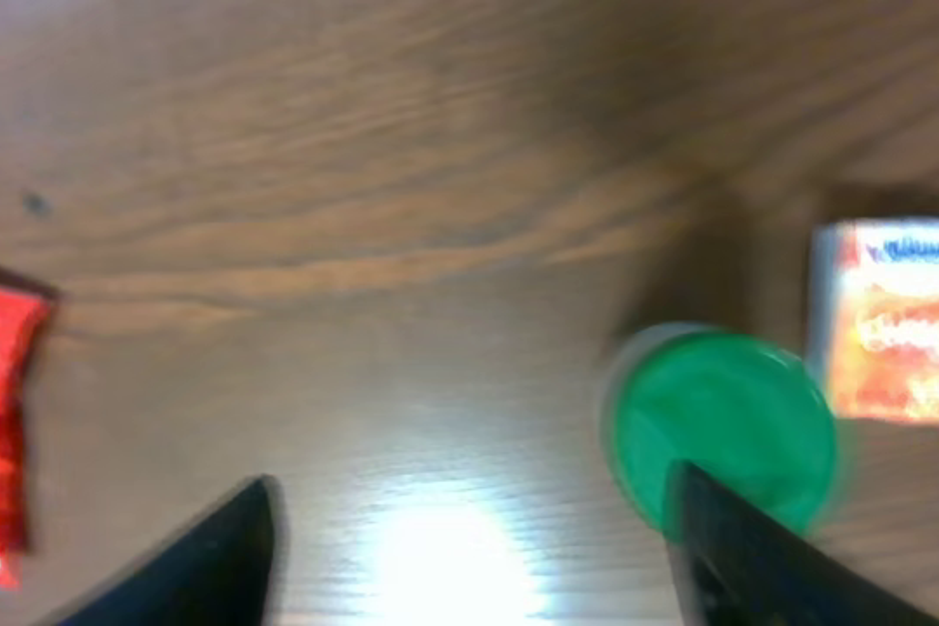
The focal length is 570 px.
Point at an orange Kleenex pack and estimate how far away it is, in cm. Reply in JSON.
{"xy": [910, 275], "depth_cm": 20.3}
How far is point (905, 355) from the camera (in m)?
0.205
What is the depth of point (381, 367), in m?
0.271
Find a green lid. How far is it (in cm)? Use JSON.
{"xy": [717, 402], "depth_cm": 16.1}
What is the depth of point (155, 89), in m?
0.291
